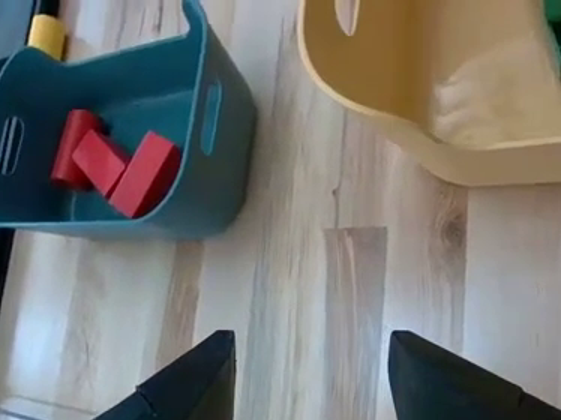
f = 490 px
Input: To hide the red block near [99, 156], which half of the photo should you cover, the right or left?
Output: left
Input: If you had to nudge the red block near [99, 156] out of the gripper's reach, which direction, left or right, in the camera frame would you nudge it?
Output: left
